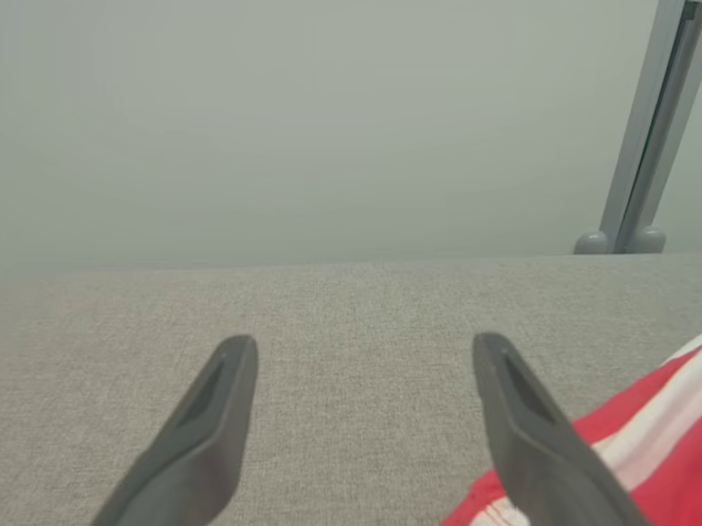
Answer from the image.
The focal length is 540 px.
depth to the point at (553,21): 537 millimeters
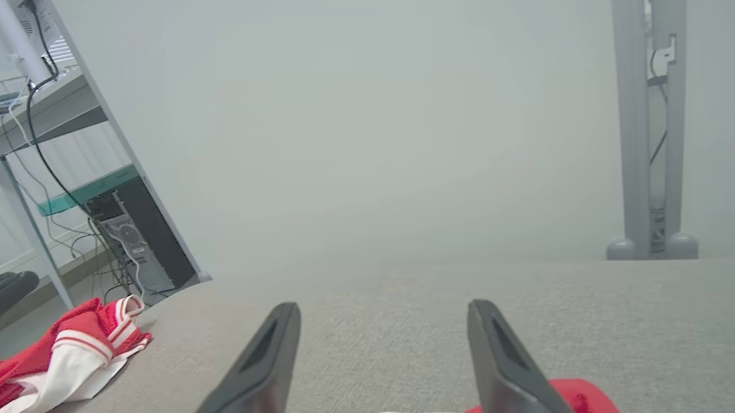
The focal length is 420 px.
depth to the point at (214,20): 783 millimeters
